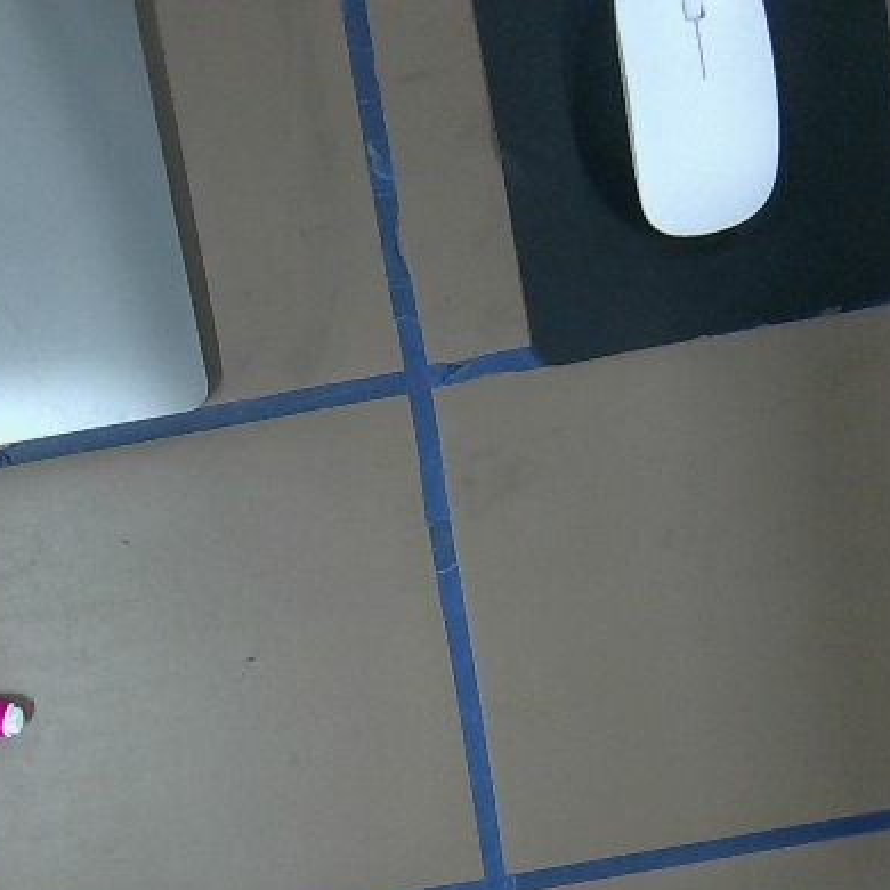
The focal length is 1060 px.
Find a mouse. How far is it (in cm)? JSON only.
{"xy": [694, 90], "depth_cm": 41.4}
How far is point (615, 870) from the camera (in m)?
0.498
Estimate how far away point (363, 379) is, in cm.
45.4
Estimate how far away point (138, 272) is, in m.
0.438
